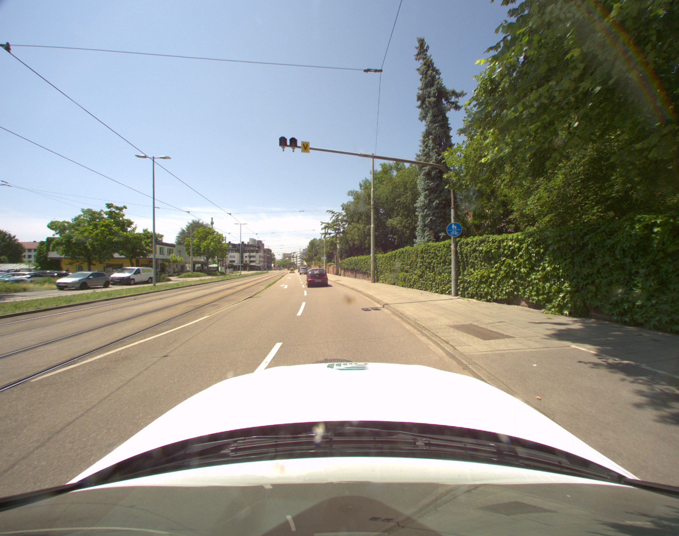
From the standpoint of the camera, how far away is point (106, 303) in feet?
39.0

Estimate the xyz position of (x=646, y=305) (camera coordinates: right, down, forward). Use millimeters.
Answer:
(5823, 731, 4888)

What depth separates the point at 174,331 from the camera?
6.56 m

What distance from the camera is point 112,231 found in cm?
2912

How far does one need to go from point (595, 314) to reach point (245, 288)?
20018mm

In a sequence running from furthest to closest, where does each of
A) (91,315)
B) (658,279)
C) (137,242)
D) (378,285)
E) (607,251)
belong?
1. (137,242)
2. (378,285)
3. (91,315)
4. (607,251)
5. (658,279)

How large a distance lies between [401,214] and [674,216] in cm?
2571

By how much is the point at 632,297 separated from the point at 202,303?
14.1 m

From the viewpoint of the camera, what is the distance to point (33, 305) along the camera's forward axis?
1002cm

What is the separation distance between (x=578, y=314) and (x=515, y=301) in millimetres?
1894

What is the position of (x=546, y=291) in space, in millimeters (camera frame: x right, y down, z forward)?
(5477, 658, 6880)

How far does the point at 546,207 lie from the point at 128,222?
143ft

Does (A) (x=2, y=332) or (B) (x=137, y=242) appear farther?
(B) (x=137, y=242)

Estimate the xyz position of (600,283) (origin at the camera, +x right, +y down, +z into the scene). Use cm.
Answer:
(574, 38, 569)

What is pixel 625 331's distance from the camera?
4823 millimetres

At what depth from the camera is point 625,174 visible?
11.2 feet

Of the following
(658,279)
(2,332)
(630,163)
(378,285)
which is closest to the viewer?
(630,163)

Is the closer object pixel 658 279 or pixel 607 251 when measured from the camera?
pixel 658 279

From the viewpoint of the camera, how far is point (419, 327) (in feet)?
19.3

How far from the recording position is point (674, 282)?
14.8 feet

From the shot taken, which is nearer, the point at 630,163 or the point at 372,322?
the point at 630,163

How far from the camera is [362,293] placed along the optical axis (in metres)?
13.6

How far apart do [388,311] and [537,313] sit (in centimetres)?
407
